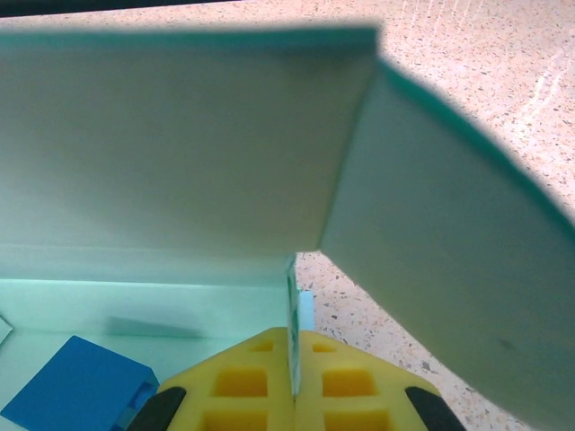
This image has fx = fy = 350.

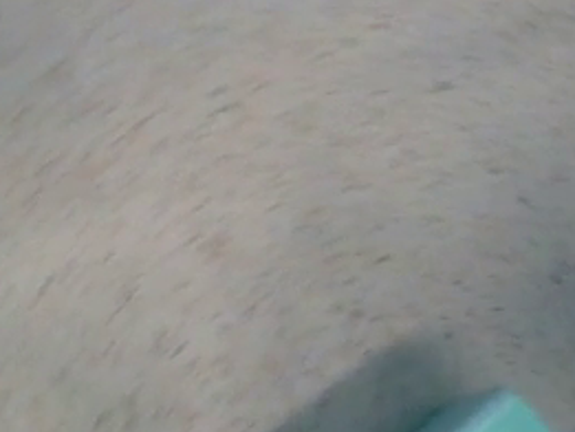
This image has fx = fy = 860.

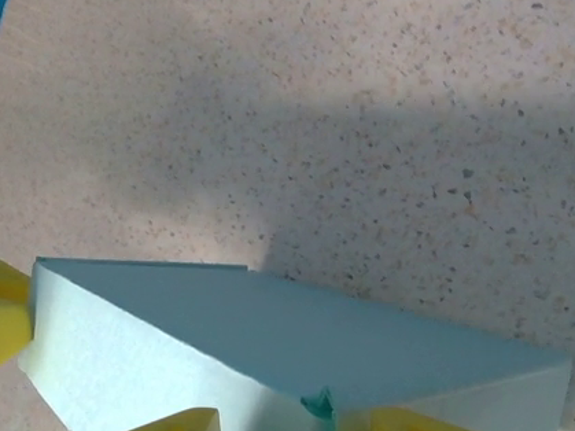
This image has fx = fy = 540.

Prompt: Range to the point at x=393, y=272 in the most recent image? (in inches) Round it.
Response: 9 in.

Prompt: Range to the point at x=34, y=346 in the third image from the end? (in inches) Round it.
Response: 7 in.

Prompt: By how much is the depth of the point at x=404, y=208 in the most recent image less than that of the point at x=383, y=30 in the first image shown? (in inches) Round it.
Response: 5 in.

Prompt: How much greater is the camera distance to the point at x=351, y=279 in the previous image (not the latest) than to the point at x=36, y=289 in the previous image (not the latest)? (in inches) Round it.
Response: 2 in.

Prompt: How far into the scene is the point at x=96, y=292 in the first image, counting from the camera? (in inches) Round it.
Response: 6 in.

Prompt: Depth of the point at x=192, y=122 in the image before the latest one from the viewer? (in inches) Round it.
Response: 14 in.

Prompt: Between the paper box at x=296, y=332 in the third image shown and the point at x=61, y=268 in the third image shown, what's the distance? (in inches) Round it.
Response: 4 in.

